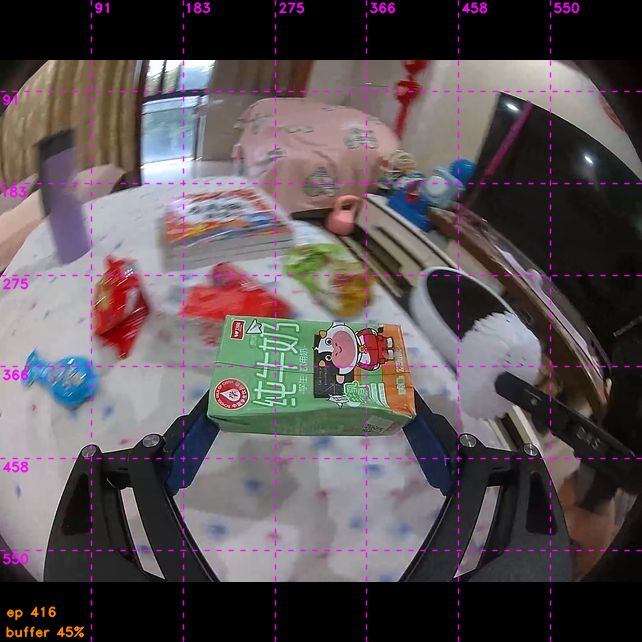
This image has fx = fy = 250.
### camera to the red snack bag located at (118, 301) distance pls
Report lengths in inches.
Somewhere near 5.9 in.

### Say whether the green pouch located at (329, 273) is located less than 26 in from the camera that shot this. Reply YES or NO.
YES

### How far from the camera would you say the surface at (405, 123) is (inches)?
Maybe 43.3 in.

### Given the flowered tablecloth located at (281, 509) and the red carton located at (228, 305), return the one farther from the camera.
I think the red carton.

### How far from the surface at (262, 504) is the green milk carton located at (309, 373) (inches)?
That's roughly 4.0 in.

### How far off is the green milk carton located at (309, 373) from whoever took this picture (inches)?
Its depth is about 3.7 in.

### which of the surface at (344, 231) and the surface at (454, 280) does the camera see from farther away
The surface at (344, 231), I'd say.

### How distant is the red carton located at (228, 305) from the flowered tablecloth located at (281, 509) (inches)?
Straight line: 5.7 in.

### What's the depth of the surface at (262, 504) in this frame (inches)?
Depth: 4.8 in.

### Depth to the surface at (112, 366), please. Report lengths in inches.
Somewhere near 6.2 in.

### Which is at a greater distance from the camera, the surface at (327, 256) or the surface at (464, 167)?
The surface at (464, 167) is more distant.

